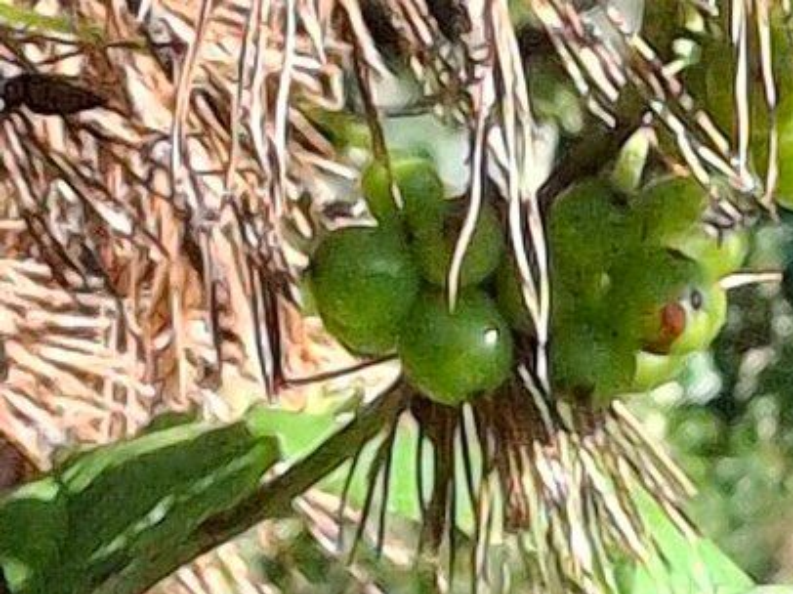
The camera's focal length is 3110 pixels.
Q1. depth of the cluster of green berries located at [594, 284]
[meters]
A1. 0.242 m

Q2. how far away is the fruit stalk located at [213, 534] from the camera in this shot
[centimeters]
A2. 25.4 cm

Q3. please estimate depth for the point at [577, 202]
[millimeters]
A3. 242 mm

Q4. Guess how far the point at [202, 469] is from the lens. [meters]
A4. 0.265 m

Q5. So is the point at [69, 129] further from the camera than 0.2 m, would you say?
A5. yes

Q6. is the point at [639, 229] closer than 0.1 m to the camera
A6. no

